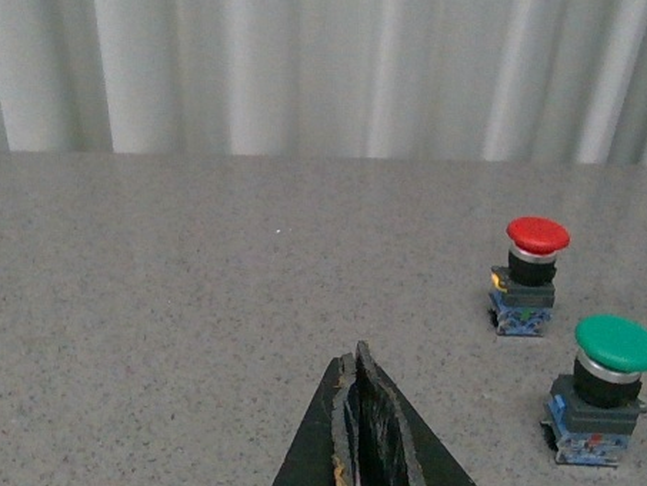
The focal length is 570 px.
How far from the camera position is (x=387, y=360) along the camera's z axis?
367mm

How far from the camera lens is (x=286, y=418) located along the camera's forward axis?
0.320m

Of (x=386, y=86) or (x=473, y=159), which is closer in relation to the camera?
(x=386, y=86)

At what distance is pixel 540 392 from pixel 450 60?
422 mm

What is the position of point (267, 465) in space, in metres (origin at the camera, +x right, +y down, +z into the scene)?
(-0.029, 0.114, 0.290)

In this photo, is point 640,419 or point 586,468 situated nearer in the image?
point 586,468

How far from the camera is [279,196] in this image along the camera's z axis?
0.580 meters

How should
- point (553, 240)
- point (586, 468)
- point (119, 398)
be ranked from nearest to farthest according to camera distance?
point (586, 468)
point (119, 398)
point (553, 240)

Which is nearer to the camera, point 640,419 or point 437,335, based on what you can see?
point 640,419

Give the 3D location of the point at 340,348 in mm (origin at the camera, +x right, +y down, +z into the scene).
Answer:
(11, 69, 375)

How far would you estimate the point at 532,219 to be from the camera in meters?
0.378

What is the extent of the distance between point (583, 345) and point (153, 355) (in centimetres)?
24.8

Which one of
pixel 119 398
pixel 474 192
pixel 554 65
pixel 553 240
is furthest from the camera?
pixel 554 65

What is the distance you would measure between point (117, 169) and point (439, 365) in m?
0.434

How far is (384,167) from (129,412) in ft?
1.407

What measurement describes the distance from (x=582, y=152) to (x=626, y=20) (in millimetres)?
148

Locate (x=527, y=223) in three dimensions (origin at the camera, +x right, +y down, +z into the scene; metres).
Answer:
(0.131, -0.012, 0.374)

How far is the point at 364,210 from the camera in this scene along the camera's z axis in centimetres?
55.7

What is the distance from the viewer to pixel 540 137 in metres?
0.696

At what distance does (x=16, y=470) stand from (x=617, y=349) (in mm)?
300

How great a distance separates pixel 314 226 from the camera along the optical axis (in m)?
0.525

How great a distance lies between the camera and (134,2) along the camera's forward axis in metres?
0.601

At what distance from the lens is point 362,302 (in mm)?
422
